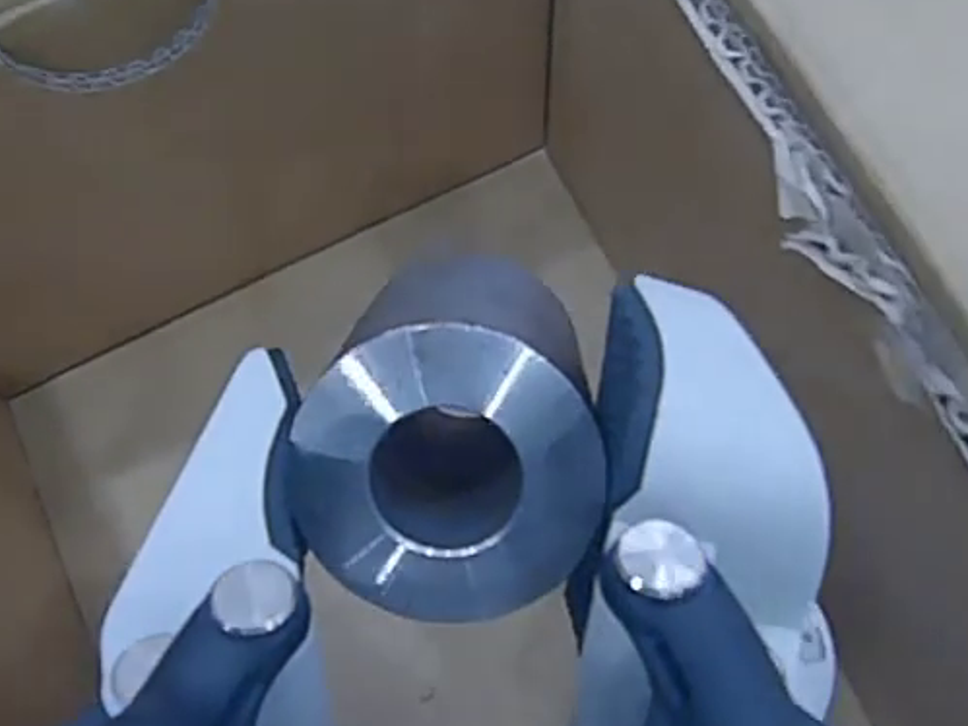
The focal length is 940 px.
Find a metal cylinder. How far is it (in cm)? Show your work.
Location: (513, 536)
Opposite edges: (280, 489), (593, 405)
Span in the image = sqrt((593 - 280)^2 + (489 - 405)^2) = 324 px
Physical span: about 3.7 cm
Distance from the camera = focal length * physical span / span in the image = 940 * 3.7 / 324 = 10.7 cm
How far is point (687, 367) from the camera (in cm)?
10.3
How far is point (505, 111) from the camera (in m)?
0.318
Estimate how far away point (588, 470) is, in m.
0.102
